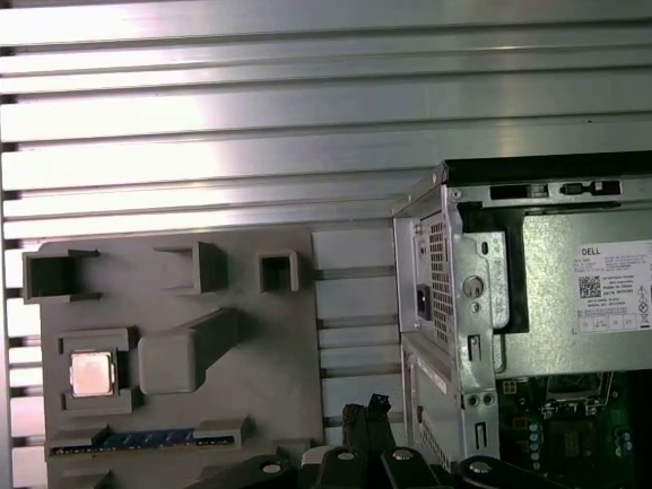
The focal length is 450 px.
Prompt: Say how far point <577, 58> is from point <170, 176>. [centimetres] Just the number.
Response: 35.7

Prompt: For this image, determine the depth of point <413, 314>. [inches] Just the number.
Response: 13.9

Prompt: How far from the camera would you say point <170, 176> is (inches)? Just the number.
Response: 14.6

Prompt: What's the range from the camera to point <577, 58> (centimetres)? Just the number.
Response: 37.2

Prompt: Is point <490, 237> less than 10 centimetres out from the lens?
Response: Nope.

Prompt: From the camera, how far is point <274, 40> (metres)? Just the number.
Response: 0.376

